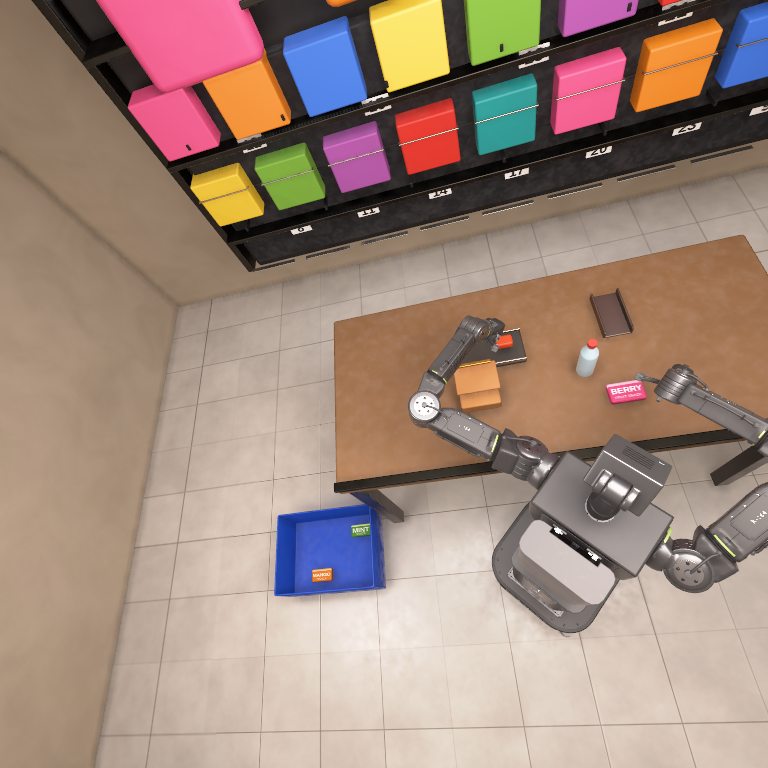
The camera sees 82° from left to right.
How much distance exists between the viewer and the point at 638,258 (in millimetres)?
1688

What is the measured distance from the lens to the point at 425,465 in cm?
155.1

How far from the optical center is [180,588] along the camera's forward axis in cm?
248.5

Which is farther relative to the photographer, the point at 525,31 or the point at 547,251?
the point at 547,251

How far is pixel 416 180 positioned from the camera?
5.793 ft

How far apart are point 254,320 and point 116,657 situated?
217.2 cm

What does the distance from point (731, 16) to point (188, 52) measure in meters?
1.607

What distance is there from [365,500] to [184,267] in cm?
226.0

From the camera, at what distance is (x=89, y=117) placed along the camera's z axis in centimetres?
217.4

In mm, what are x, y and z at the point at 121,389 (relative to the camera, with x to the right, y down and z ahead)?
(-1652, 35, 2792)

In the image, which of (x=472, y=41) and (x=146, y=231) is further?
(x=146, y=231)

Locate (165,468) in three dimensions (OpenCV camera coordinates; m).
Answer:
(-1.410, 0.545, 2.863)

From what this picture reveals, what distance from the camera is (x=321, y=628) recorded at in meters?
2.205

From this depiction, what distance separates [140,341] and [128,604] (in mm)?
1638

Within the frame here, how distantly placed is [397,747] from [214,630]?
1074mm

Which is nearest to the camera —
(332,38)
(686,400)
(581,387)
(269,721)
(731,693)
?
(686,400)

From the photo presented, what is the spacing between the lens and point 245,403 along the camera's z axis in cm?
292.4

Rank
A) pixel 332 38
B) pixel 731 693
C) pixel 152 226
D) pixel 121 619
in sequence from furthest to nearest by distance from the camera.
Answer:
pixel 152 226, pixel 121 619, pixel 731 693, pixel 332 38

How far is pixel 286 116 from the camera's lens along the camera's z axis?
1.445 metres

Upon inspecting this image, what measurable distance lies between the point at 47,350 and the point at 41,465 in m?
0.604

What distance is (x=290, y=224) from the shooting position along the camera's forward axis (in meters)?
1.861

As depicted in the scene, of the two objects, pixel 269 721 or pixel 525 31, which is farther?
pixel 269 721

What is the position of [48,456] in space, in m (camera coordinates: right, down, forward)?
(-1.702, 0.368, 2.251)
